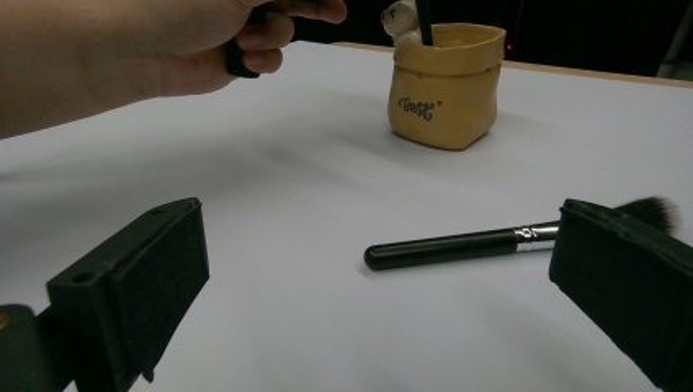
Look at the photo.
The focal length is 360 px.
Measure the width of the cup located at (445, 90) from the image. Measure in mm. 77 mm or so.
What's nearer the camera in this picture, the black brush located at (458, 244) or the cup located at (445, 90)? The black brush is closest.
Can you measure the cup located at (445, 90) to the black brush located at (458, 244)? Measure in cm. My estimate is 12 cm.
